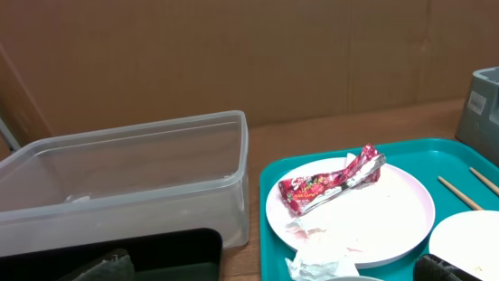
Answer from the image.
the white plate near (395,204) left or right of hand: right
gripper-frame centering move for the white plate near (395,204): 14.2 cm to the right / 12.4 cm down
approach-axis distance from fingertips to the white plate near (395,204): 21.6 cm
